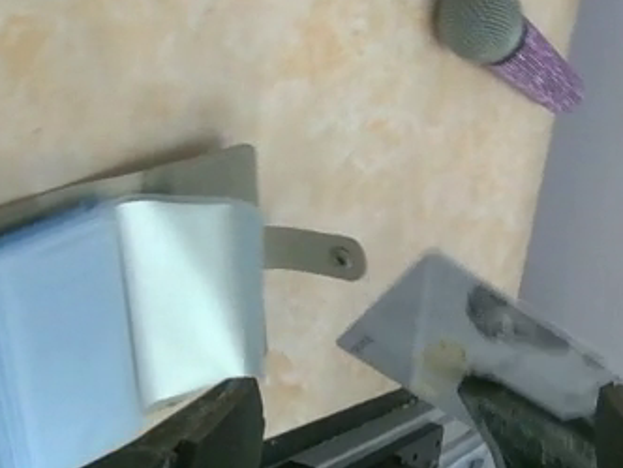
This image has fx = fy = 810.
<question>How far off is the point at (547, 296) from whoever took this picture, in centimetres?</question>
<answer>78.3</answer>
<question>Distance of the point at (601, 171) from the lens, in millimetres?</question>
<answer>751</answer>
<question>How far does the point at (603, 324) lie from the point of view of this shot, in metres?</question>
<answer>0.753</answer>
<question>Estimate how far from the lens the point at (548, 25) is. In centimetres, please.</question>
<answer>66.8</answer>
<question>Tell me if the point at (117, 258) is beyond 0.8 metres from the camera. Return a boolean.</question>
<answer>False</answer>
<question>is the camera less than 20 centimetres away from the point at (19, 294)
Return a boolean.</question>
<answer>False</answer>
